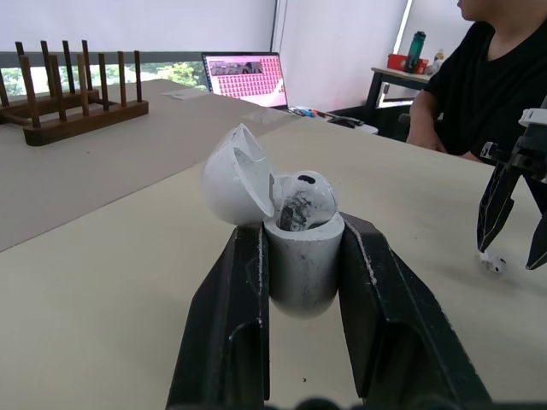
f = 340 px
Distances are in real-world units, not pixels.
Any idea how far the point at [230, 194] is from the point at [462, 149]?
98.0 cm
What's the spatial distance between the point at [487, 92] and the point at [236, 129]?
97.9 cm
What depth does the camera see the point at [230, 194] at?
8.0 cm
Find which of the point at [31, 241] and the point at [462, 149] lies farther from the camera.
the point at [462, 149]
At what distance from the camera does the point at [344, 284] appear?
8.1 cm
